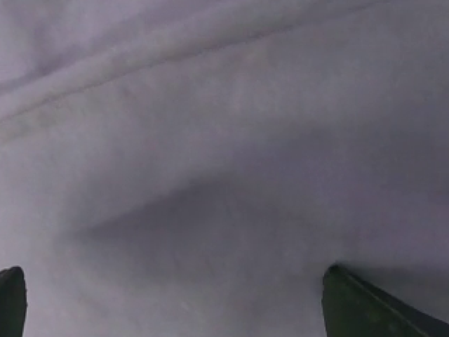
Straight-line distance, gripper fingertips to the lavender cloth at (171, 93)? approx. 50 mm
